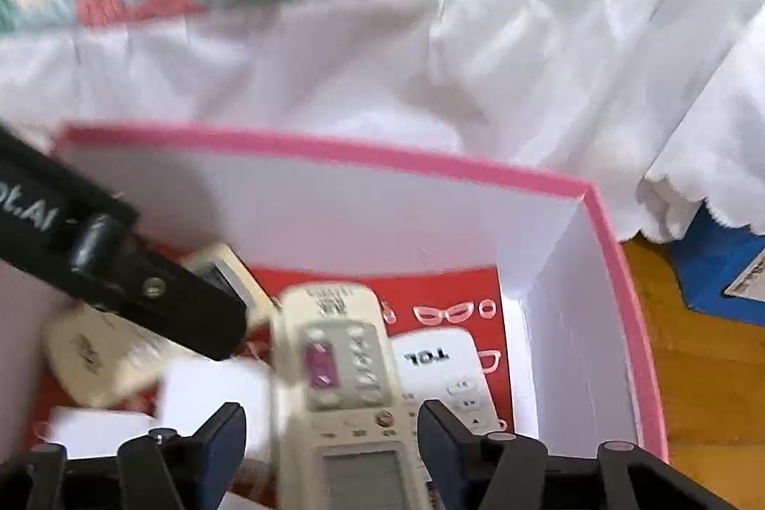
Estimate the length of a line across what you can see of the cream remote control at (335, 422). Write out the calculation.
Physical size ≈ 5.8 cm
Edge pixels: (277, 427), (404, 418)
Size in pixels = √((404 − 277)² + (427 − 418)²) = 127 px
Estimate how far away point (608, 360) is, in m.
0.221
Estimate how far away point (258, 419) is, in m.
0.237
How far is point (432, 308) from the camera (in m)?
0.308
